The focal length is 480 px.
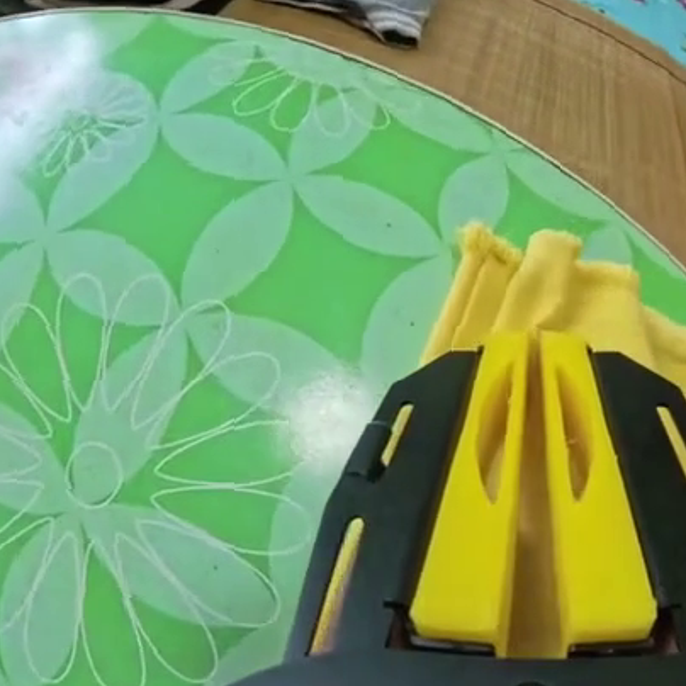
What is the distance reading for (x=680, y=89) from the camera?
77.0 centimetres

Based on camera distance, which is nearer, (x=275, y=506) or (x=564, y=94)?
(x=275, y=506)

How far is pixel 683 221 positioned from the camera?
24.83 inches

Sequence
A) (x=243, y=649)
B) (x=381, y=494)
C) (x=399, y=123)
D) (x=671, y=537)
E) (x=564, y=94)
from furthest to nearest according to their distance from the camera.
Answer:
(x=564, y=94), (x=399, y=123), (x=243, y=649), (x=381, y=494), (x=671, y=537)

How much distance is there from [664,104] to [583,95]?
227 millimetres

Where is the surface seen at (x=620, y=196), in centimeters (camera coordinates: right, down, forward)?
(41.5, -23.5, 62.7)

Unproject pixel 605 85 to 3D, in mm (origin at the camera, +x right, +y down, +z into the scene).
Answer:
(461, -501, 729)

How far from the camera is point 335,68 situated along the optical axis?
227 mm

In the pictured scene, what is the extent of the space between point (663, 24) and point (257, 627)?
4.792ft

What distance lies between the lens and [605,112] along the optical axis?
27.49 inches

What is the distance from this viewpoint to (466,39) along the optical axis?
0.718 meters

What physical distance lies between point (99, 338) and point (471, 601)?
0.151m

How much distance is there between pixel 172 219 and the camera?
184 mm

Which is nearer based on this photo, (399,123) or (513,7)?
(399,123)

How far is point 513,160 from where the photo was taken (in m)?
0.217

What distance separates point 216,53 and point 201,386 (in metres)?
0.170

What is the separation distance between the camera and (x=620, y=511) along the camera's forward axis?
0.066 meters

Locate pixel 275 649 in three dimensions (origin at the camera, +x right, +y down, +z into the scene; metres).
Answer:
(-0.027, 0.093, 0.134)

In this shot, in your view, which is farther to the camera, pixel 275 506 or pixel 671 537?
pixel 275 506

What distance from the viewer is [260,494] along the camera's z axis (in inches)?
5.95

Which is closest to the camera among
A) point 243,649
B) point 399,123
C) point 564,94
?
point 243,649

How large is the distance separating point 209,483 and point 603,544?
122 mm

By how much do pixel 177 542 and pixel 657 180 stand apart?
2.760ft
